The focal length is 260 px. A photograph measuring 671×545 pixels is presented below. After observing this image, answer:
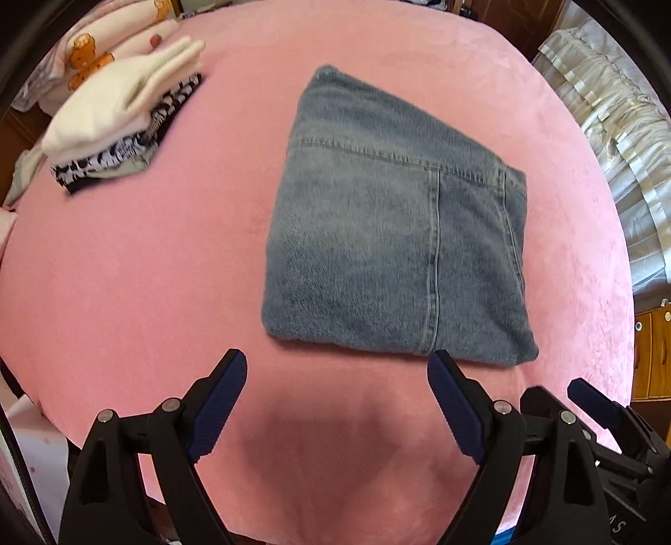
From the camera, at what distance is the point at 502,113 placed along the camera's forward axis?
0.33m

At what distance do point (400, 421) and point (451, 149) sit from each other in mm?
316

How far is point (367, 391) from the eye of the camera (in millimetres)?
217

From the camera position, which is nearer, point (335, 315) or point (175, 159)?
point (335, 315)

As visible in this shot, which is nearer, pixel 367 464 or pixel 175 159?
pixel 367 464

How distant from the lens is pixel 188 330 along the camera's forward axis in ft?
0.76

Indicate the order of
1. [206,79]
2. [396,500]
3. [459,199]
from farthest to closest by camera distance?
1. [206,79]
2. [459,199]
3. [396,500]

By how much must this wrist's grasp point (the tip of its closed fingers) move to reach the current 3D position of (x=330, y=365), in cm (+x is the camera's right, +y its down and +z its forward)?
(-0.3, 3.8, 9.2)

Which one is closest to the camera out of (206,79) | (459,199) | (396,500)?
(396,500)

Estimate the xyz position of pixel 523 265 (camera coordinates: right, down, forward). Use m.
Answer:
(0.224, -0.023, 0.247)

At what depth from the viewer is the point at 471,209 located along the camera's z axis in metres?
0.26

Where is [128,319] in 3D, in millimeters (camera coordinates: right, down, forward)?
(-243, 42, 232)

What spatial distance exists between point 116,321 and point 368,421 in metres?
0.31

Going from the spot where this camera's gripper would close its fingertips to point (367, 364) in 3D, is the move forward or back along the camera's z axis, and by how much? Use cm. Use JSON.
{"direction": "forward", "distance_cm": 9.3}

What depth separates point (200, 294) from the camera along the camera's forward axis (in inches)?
9.48

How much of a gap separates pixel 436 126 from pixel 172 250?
356 mm

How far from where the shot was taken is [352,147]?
26.6 centimetres

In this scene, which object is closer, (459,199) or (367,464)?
(367,464)

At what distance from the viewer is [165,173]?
288 millimetres

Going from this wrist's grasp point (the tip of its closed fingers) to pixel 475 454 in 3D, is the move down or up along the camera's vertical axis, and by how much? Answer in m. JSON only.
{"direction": "down", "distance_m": 0.030}

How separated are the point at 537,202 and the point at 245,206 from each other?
39.1 centimetres

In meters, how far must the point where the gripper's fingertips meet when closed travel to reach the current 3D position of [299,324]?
0.09

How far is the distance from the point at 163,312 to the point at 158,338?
30mm

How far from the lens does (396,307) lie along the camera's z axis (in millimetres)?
227

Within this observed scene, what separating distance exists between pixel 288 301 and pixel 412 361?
125 mm

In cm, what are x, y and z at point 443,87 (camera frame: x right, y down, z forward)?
(19.9, -35.8, 33.9)

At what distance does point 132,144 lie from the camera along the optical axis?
0.27 m
